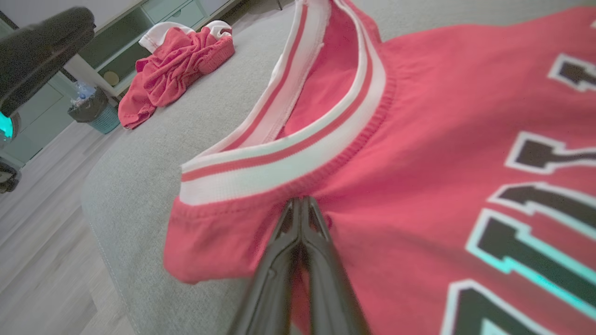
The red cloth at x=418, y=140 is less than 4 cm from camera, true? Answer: nope
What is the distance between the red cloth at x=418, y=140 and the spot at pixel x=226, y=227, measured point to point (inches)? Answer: ~3.3 in
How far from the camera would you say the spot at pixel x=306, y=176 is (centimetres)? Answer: ~9.9 cm
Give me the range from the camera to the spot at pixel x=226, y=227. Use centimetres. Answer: ~9.4 cm
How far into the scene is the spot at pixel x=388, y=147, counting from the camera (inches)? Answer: ~3.7 in
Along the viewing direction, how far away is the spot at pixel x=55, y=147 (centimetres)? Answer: ~202.2 cm
